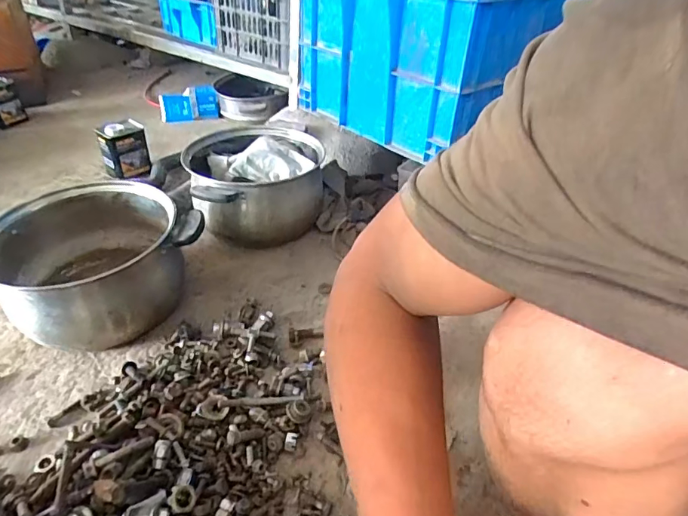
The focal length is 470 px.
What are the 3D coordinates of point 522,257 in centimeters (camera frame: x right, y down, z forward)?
(6.8, 0.0, 17.7)

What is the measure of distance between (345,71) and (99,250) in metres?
0.587

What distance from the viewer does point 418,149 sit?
839 mm

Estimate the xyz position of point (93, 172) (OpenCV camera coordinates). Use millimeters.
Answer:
(-648, -222, 1233)

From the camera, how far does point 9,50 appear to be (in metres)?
1.446

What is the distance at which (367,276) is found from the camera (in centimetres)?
29.9

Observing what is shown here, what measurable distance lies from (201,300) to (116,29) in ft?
4.914

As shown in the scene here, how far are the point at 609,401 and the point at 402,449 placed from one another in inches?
4.91

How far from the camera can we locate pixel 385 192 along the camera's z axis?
1.153 m

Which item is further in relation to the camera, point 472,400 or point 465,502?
point 472,400

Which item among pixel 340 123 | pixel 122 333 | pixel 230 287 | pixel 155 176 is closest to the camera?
pixel 122 333

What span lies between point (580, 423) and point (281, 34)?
1386 mm

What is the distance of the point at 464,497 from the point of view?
55.6cm

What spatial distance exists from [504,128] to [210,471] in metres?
0.532

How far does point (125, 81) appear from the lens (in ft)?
6.507

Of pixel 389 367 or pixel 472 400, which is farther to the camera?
pixel 472 400

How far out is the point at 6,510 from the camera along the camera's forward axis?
51.7cm

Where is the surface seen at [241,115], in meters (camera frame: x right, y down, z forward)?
(-0.323, -0.450, 1.485)

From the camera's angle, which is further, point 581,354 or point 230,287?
point 230,287

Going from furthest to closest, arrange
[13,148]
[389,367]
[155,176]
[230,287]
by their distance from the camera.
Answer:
[13,148] → [155,176] → [230,287] → [389,367]

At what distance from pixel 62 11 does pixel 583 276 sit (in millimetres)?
2340

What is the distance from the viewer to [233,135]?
107.9 centimetres

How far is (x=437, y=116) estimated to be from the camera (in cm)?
77.0
